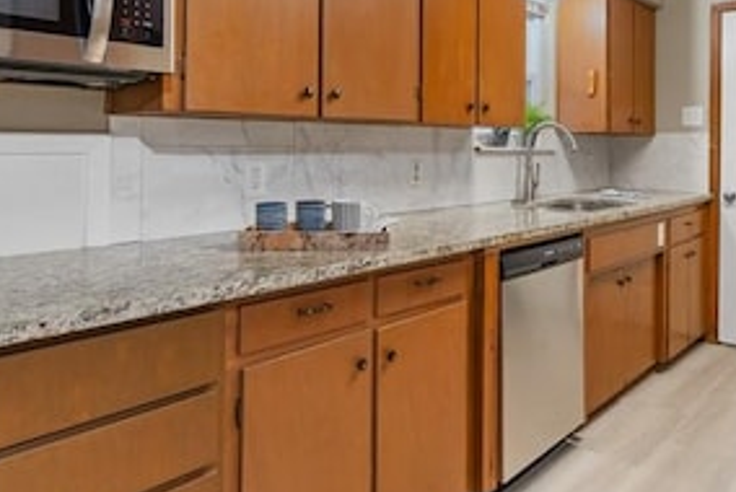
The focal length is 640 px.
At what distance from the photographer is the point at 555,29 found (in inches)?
138

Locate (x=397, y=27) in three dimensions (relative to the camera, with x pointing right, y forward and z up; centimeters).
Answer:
(11, 211, 76)

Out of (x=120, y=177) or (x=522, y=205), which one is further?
(x=522, y=205)

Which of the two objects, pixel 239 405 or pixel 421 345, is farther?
pixel 421 345

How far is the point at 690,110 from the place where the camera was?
12.3 feet

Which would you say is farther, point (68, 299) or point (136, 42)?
point (136, 42)

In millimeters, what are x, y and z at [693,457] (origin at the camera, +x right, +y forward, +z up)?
(1266, 2503, -794)

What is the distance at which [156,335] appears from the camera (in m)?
1.29

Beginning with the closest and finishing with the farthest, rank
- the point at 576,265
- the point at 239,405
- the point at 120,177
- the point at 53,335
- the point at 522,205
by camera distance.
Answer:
the point at 53,335 < the point at 239,405 < the point at 120,177 < the point at 576,265 < the point at 522,205

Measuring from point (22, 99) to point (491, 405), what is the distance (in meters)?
1.60

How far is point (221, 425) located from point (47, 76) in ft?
2.99

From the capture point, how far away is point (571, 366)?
2.48 meters

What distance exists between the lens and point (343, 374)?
5.44 ft

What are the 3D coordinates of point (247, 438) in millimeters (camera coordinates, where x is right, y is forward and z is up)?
(-246, 1482, -397)

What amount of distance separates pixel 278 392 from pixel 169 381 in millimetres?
276

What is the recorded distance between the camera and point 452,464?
2049mm

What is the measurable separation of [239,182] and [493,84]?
1114mm

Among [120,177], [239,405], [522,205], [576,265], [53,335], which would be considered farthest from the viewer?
[522,205]

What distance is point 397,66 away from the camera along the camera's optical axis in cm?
213

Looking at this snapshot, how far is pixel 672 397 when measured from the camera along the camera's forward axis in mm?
3069

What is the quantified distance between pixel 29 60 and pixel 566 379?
6.65 feet

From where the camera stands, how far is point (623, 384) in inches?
118

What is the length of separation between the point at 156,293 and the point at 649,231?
2.48 metres
